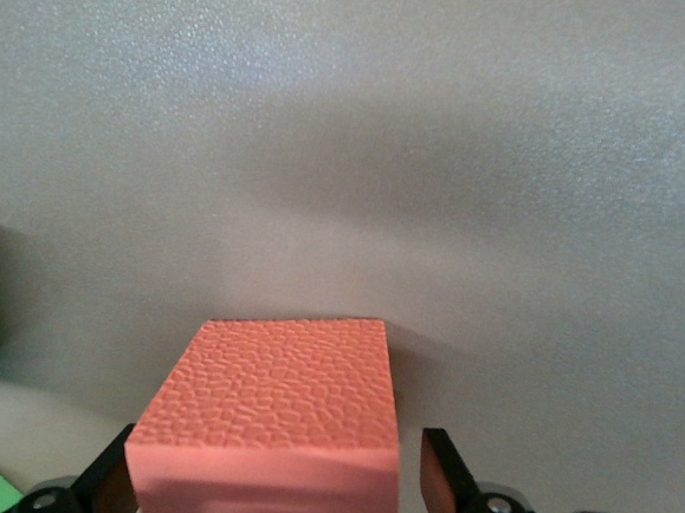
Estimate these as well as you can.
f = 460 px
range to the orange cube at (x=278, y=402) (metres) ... 0.111
